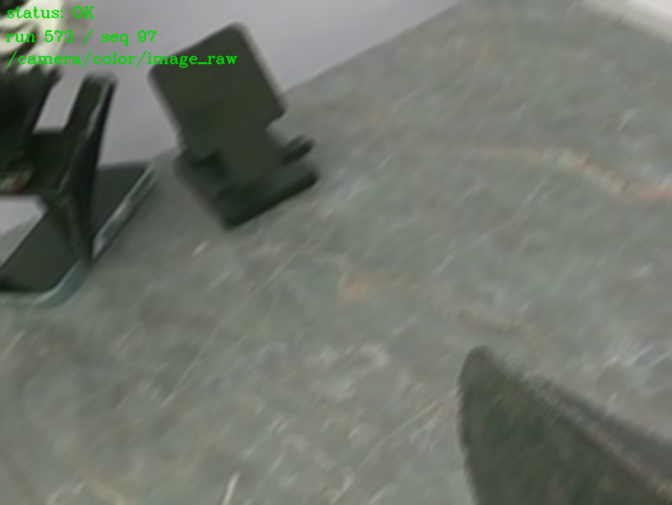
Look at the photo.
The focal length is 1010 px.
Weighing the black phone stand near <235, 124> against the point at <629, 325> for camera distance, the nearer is the point at <629, 325>.
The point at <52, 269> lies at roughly 66.2 centimeters from the camera.
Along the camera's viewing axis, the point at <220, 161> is 65.9 centimeters out.
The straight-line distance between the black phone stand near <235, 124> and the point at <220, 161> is 3.4 centimeters.
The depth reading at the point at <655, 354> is 46.9 centimeters.
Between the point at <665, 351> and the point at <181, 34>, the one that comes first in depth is the point at <665, 351>.
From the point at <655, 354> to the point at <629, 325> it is 2.2 centimeters.
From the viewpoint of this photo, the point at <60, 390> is 57.1 centimeters away.
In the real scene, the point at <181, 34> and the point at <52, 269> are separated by 25.0 centimeters, point to point.
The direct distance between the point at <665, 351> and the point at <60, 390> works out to 32.2 centimeters.
